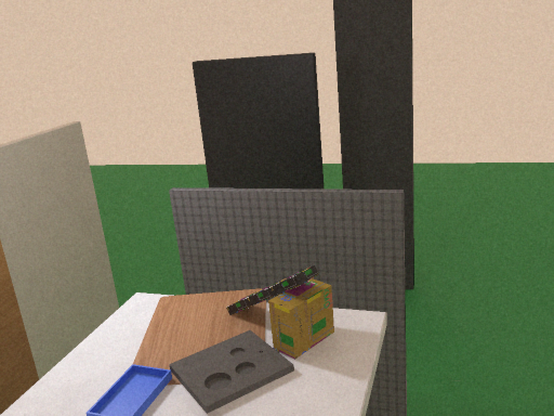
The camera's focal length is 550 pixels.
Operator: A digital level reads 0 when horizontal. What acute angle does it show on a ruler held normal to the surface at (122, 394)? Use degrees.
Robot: 89°.
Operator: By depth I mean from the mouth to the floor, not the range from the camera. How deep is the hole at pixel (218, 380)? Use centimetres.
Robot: 0.9 cm.
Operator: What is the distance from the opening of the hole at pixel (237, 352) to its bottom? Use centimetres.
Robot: 0.6 cm.
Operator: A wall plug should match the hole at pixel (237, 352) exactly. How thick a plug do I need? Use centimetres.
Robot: 2.4 cm.
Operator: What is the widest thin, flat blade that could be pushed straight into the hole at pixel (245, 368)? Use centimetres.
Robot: 3.1 cm.
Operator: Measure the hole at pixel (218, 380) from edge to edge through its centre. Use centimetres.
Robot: 4.0 cm.
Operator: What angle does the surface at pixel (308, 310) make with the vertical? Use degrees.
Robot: 0°.
